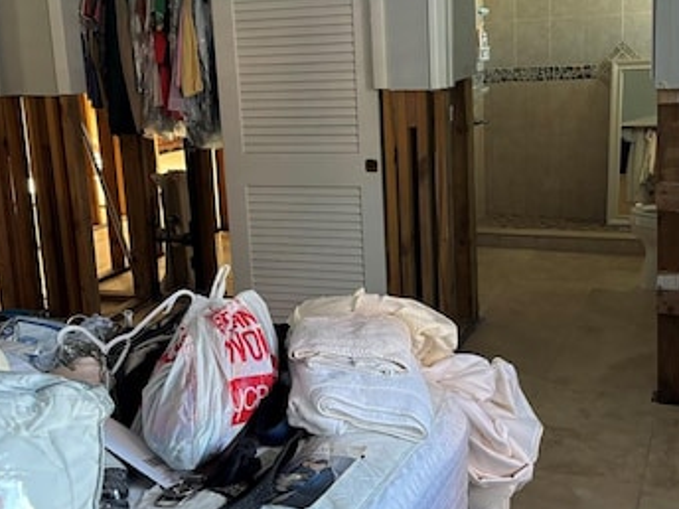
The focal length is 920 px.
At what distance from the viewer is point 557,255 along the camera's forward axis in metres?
5.49

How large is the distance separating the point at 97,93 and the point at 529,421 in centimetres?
300

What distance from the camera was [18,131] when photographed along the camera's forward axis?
4.26m

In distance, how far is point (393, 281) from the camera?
3814 mm

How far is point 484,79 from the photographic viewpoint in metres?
5.99

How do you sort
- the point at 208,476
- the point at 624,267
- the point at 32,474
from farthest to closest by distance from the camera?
the point at 624,267, the point at 208,476, the point at 32,474

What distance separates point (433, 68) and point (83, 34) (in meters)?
1.71

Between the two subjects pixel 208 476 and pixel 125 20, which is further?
pixel 125 20

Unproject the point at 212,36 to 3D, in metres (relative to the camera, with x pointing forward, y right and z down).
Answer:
(4.02, -0.56, -0.96)

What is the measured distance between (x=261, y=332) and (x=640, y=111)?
4.36m

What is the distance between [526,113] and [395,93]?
2524mm

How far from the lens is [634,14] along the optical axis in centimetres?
552

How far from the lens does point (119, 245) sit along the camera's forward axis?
5352mm

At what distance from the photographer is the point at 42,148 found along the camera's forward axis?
4.24 meters

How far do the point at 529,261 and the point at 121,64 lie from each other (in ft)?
8.56

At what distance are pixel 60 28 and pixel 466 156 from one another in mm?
1918

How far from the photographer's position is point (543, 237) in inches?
223

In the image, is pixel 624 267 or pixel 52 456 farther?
pixel 624 267

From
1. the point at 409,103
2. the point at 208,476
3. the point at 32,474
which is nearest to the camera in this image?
the point at 32,474

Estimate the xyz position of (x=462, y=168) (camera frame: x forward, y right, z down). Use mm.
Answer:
(4105, 556, -388)

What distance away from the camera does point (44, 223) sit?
4.40m

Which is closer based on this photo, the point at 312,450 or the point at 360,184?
the point at 312,450

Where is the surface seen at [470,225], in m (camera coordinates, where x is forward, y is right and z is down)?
(4.22, 0.61, -0.13)
